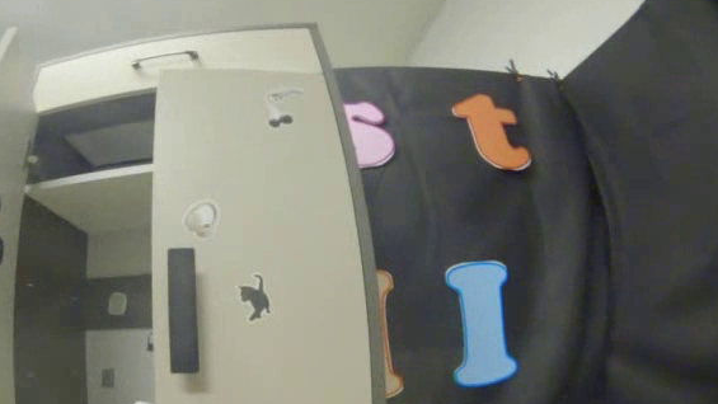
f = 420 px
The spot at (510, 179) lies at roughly 1.063 m from the camera.
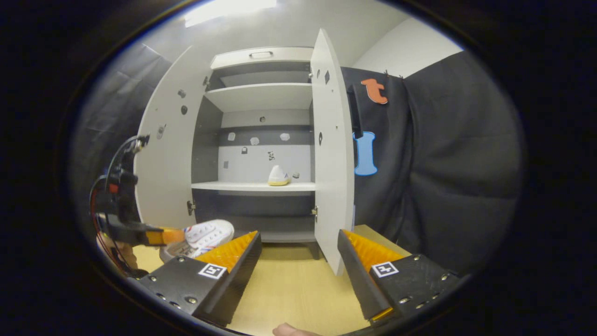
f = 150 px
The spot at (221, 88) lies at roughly 0.603 m from the camera.
